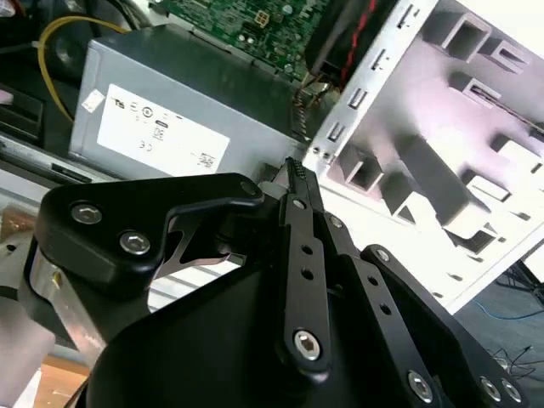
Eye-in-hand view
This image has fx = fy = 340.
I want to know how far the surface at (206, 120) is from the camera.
0.210 m
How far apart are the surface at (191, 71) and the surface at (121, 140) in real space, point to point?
0.065 m
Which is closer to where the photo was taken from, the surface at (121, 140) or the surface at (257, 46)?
the surface at (121, 140)
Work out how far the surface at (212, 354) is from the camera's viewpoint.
0.062 m
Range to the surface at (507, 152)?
0.355 m
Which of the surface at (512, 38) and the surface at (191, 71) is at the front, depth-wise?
the surface at (191, 71)
